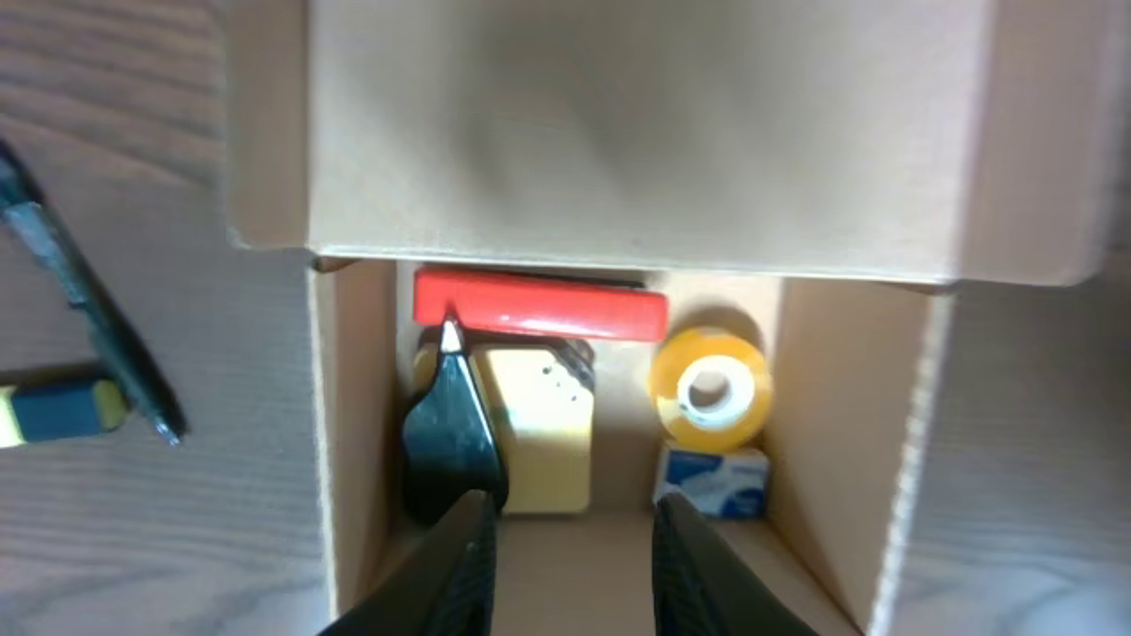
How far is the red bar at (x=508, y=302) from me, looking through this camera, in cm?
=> Around 23.6 cm.
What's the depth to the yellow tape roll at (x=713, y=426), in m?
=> Somewhere near 0.276 m.
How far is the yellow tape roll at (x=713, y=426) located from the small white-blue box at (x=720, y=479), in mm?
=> roughly 29 mm
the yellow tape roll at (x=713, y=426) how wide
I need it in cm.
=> I'd estimate 5.9 cm.
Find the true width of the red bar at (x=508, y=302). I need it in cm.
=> roughly 2.3 cm
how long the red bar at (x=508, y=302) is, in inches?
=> I'd say 4.1 in.
